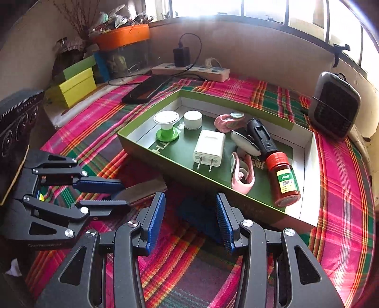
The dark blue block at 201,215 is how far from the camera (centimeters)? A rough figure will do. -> 12 cm.
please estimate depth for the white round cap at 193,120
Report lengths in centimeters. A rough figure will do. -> 20 cm.
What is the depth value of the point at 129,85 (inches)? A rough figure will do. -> 15 in.
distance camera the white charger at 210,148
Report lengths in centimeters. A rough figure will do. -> 16 cm.
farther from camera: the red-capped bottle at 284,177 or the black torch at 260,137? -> The black torch.
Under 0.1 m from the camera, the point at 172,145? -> No.
